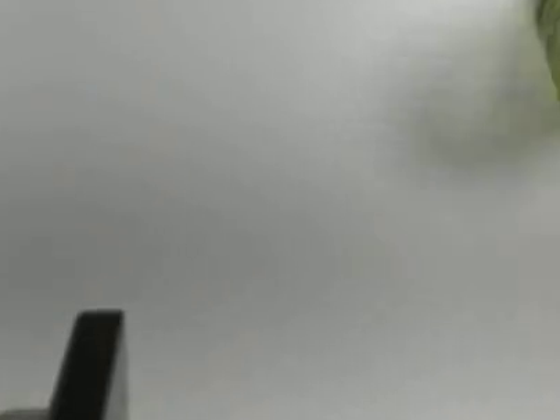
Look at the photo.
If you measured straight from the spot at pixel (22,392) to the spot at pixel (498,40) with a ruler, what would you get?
Close to 0.386 m.
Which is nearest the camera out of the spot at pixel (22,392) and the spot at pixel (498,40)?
The spot at pixel (498,40), by the look of it.
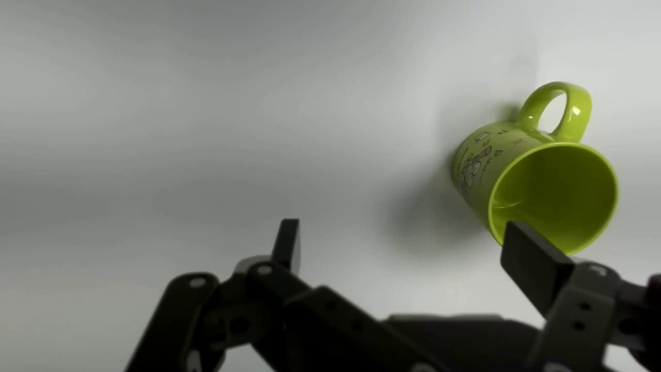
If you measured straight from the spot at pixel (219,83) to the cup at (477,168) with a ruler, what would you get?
Close to 0.224 m.
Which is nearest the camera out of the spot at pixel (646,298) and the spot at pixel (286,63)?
The spot at pixel (646,298), by the look of it.
